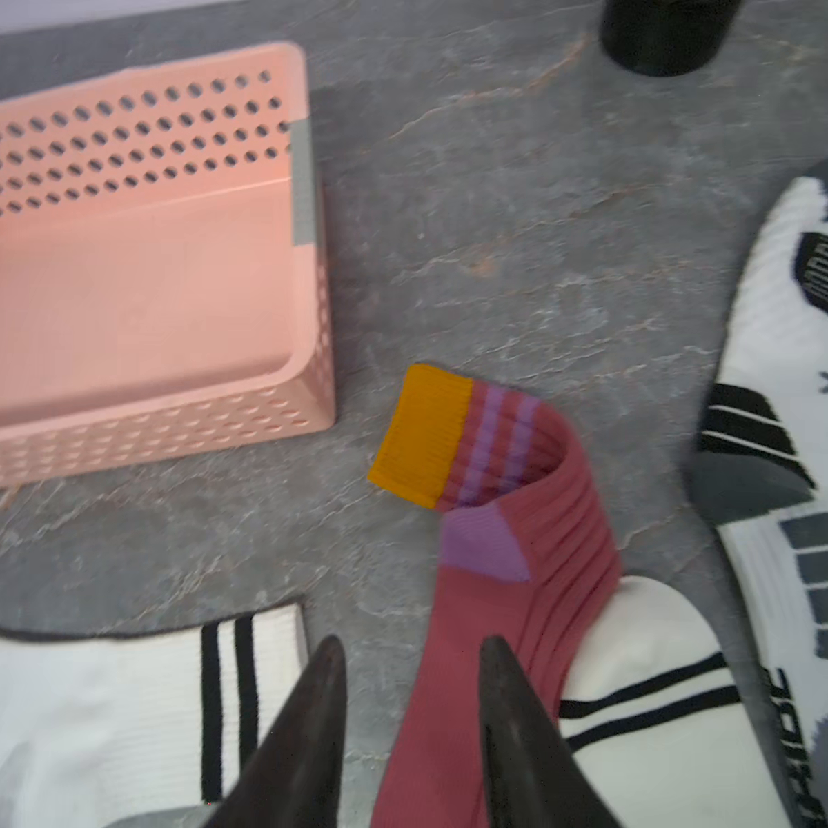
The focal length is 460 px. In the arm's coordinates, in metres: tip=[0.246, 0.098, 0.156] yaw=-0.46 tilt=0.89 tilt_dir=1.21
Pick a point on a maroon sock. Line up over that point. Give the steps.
Maroon sock: at (516, 558)
Where the gripper would land: (447, 643)
Offset right in the picture ≈ 0.034 m
Offset up in the picture ≈ 0.035 m
Picture right, in the arm's axes = (cos(yaw), sin(yaw)) = (cos(-0.46), sin(-0.46)) = (0.896, -0.444)
Picture up, in the arm's axes = (-sin(yaw), cos(yaw)) = (0.444, 0.896)
Move = offset right · picture right + offset up · picture up = 0.034 · (0.896, -0.444) + 0.035 · (0.444, 0.896) = (0.046, 0.016) m
New position = tip + move = (0.246, 0.098) + (0.046, 0.016) = (0.292, 0.114) m
Length of the move = √(0.046² + 0.016²) = 0.049 m
Lined up already (within 0.02 m)? 0.049 ≥ 0.02, so no
